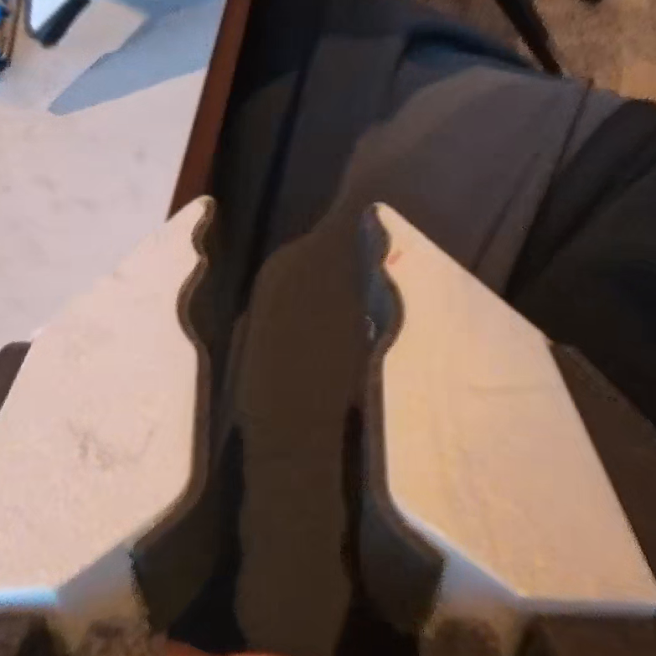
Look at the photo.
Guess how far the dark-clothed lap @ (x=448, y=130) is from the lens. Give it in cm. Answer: About 23.9 centimeters from the camera.
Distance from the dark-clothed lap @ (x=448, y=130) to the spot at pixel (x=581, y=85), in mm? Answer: 73 millimeters
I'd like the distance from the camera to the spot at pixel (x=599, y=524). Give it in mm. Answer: Maybe 73 millimeters.
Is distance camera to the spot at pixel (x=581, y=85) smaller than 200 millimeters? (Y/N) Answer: N
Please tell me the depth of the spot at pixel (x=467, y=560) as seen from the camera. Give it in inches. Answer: 2.7 inches from the camera.
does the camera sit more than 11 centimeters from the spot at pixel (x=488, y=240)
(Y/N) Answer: Y
